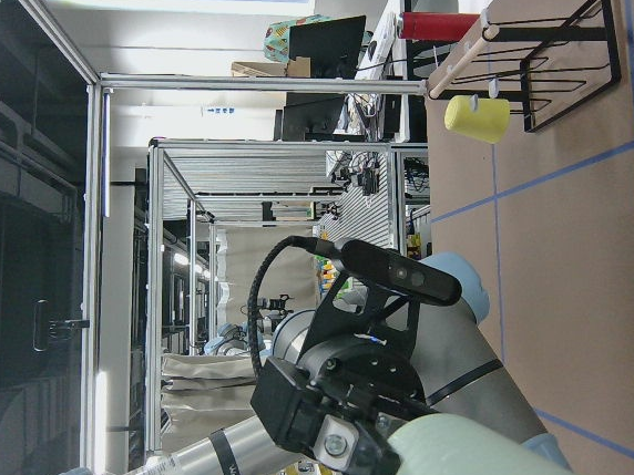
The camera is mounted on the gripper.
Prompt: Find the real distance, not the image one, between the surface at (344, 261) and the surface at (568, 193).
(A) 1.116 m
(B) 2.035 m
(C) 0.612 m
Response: (C) 0.612 m

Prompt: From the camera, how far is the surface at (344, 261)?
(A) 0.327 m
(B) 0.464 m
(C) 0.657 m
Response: (A) 0.327 m

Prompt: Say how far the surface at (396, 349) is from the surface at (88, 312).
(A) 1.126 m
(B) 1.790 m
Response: (A) 1.126 m

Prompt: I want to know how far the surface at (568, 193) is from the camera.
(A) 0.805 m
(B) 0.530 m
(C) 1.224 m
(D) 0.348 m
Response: (A) 0.805 m

